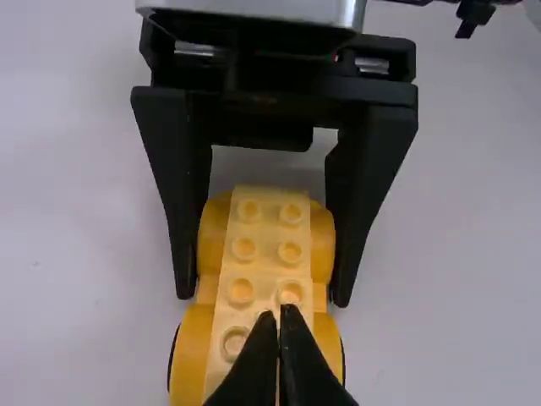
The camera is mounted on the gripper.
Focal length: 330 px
How far is the point at [472, 215] from where the picture was taken in mm? No need to be exact. ~187 millimeters.
What's the range from the camera to the point at [143, 211] in mm? No need to be exact. ~170 millimeters.
camera to the point at [519, 115] longer than camera to the point at [67, 378]? Yes.
Which one is more in the foreground, the point at [491, 115] or the point at [403, 88]? The point at [403, 88].
Depth to the point at [137, 34], please. Answer in mm. No need to be exact. ~259 millimeters.
